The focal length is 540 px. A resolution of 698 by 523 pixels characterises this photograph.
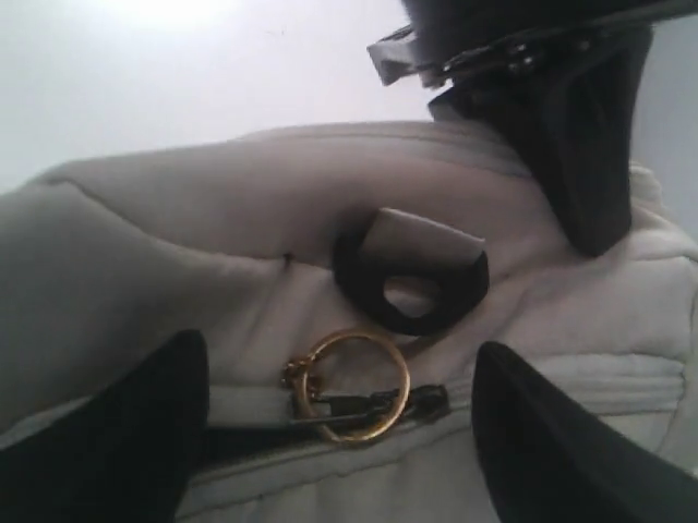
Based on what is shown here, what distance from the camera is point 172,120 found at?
1.125 ft

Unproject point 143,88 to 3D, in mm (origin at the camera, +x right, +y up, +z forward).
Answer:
(-130, 93, 345)

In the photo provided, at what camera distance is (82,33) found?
34.5 cm

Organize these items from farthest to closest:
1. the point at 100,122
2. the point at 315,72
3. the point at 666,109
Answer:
the point at 666,109 > the point at 315,72 > the point at 100,122

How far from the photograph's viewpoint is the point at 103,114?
32.0 cm

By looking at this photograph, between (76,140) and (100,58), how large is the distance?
70 mm

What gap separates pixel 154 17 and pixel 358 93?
0.164 metres

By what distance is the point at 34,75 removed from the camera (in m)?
0.312

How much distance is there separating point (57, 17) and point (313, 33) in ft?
0.652

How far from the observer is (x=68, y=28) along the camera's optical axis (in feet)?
1.118

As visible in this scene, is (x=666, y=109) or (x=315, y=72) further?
(x=666, y=109)

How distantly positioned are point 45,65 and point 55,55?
0.039 ft

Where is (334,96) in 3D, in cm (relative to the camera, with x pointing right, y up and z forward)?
(-1.0, 11.1, 43.4)

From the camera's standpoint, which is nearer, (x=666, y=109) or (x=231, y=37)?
(x=231, y=37)

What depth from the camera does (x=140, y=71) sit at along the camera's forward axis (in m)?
0.351

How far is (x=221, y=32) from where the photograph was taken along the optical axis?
40.8 centimetres

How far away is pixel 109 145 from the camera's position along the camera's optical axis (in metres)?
0.311
